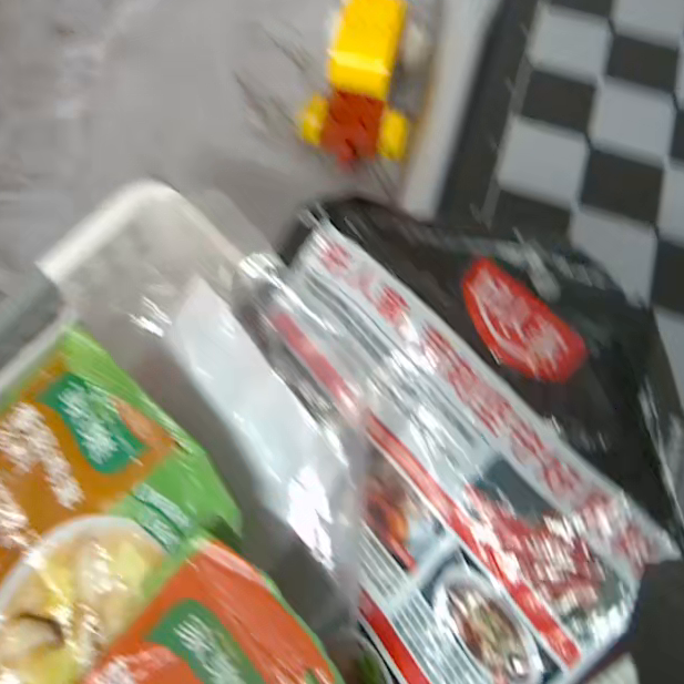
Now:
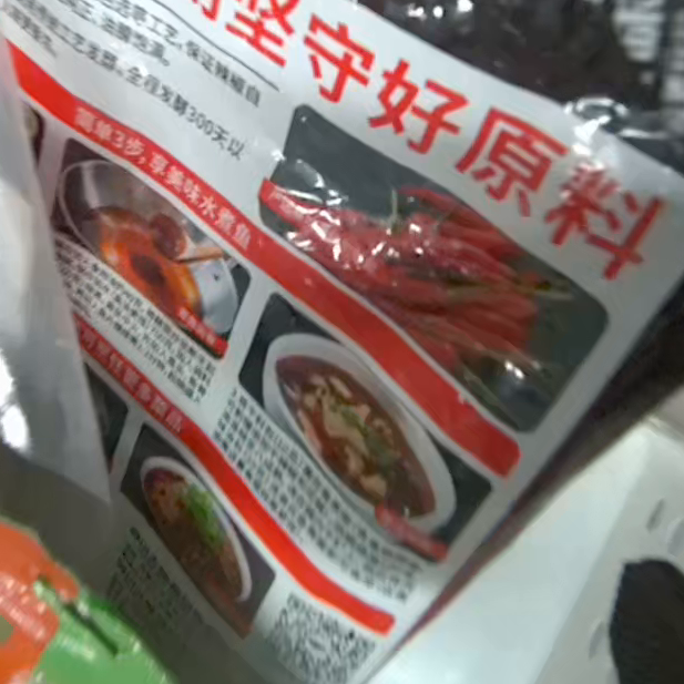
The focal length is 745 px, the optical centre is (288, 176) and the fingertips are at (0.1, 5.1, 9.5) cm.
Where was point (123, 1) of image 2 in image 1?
[410, 373]
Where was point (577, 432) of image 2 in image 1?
[609, 651]
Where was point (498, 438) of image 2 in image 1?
[570, 646]
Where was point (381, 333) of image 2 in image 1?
[514, 577]
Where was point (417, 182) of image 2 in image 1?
[551, 509]
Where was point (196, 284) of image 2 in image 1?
[407, 527]
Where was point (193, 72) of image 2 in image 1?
[440, 419]
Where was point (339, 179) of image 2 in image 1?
[510, 495]
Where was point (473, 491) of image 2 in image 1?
[552, 674]
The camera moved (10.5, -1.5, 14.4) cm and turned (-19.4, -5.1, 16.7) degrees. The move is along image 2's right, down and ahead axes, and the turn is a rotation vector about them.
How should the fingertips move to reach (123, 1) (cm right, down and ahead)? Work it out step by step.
Match in image 1: (410, 373)
Lens distortion: small
Corrected for the turn = (410, 373) rotated by (19.4, 5.1, -16.7) degrees = (491, 68)
Parallax in x = 491 - 123 = 368 px
Pixels from centre = 491 - 288 = 203 px
Depth = (focal length × move right - pixels from centre × move ahead) / parallax = (745 × 10.5 - 203 × 14.4) / 368 = (7822.5 - 2923.2) / 368 = 4899.3 / 368 = 13.3 cm
Right of the camera ≈ -2.9 cm
Down from the camera ≈ -2.9 cm
Offset = (right, down, depth) - fingertips = (-2.9, -2.9, 13.3) - (0.1, 5.1, 9.5) = (-3.0, -8.0, 3.8) cm
If I closed now, would that point be between the fingertips? no
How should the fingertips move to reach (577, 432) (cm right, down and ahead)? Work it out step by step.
Match in image 1: (609, 651)
Lens distortion: small, but non-square pixels can throw off triangulation
Depth ≈ 10.6 cm
Right of the camera ≈ 4.1 cm
Down from the camera ≈ 3.4 cm
Offset = (right, down, depth) - fingertips = (4.1, 3.4, 10.6) - (0.1, 5.1, 9.5) = (4.0, -1.7, 1.1) cm
If I closed now, would that point be between the fingertips? no
